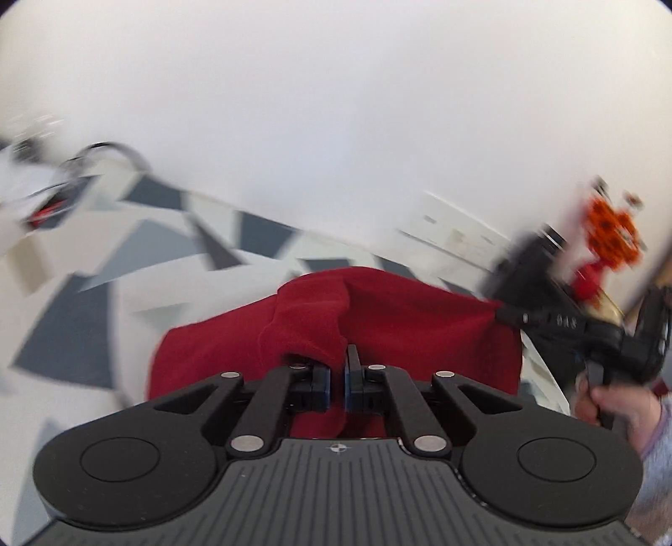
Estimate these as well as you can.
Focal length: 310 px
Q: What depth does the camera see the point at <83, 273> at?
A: 25.1 cm
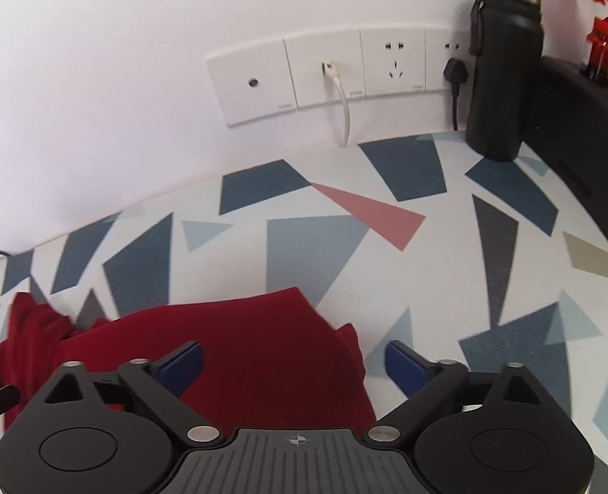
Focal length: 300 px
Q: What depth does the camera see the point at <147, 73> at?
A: 27.0 cm
